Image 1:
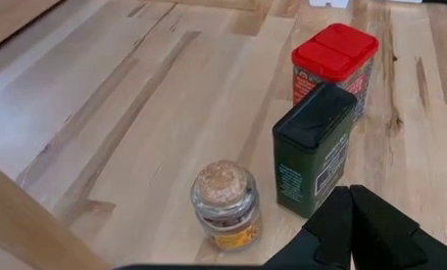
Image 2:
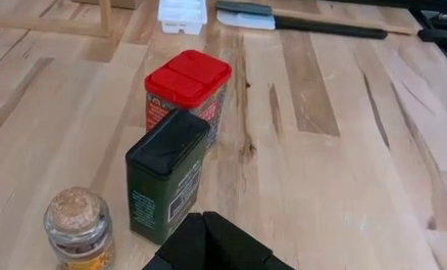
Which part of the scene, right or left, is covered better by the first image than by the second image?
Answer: left
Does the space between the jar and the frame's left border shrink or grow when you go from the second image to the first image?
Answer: grow
